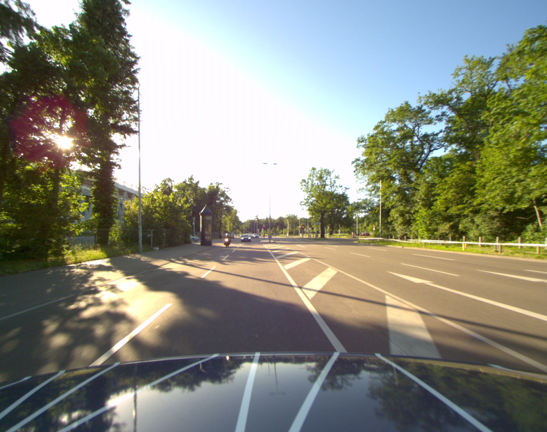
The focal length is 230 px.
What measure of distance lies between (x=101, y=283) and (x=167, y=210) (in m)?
21.0

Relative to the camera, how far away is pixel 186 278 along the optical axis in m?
8.79

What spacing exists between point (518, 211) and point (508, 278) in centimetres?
1932

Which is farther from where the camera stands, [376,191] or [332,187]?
[332,187]

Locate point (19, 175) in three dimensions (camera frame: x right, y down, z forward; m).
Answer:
(-12.75, -2.03, 11.06)

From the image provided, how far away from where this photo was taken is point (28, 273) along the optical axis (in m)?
9.39

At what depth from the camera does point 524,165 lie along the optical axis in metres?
18.2

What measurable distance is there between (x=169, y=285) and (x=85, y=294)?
2.39m

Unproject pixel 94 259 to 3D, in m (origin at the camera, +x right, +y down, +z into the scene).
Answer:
(-11.39, 2.75, 13.86)

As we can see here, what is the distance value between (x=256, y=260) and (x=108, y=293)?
8.29 m

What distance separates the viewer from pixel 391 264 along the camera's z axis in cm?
1144

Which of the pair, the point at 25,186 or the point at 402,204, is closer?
the point at 25,186

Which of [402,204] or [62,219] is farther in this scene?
[402,204]

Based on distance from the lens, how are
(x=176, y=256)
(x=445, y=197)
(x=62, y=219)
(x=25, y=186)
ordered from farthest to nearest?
(x=445, y=197)
(x=176, y=256)
(x=62, y=219)
(x=25, y=186)

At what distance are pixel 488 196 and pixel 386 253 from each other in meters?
10.8

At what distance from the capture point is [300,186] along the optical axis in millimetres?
61986

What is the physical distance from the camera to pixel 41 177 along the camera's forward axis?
13316 millimetres

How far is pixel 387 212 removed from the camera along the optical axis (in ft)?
138

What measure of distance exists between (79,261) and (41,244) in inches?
74.7

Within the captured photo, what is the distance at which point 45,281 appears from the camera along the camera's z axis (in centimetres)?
809

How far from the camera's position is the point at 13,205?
1167 centimetres

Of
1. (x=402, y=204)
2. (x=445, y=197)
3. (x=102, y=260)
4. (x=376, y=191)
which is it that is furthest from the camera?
(x=376, y=191)

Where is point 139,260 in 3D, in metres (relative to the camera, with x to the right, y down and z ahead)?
(-8.95, 2.93, 14.76)
